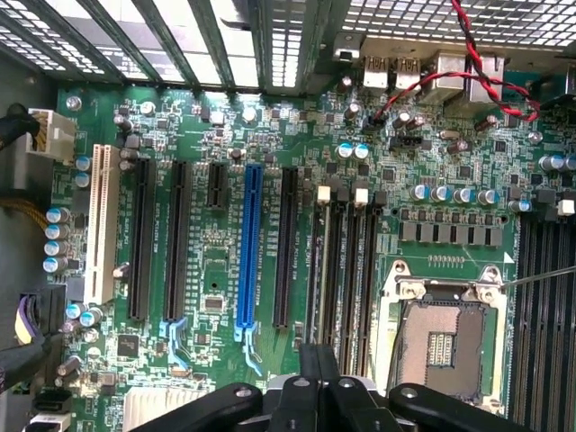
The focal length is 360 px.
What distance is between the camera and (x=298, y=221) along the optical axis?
0.679 feet

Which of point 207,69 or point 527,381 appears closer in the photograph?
point 207,69

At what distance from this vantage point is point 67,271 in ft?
0.661

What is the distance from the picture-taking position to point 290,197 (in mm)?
201

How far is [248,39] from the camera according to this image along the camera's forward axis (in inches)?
5.96

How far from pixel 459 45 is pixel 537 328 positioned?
0.549ft

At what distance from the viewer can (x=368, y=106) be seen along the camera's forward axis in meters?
0.207

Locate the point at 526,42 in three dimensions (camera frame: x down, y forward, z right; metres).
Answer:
(-0.086, 0.170, 0.116)

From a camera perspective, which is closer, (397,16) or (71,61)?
(397,16)

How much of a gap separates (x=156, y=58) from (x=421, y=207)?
16.5cm

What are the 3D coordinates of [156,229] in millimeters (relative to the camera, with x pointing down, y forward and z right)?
(6, 204, -76)

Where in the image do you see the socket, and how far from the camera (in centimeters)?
[445, 337], 20.9 centimeters

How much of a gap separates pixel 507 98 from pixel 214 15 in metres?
0.177

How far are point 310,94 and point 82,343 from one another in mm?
196

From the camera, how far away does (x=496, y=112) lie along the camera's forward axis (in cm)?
21.0

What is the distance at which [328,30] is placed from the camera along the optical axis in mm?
169

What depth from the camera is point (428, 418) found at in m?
0.084

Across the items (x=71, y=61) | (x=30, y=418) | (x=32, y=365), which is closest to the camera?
(x=32, y=365)
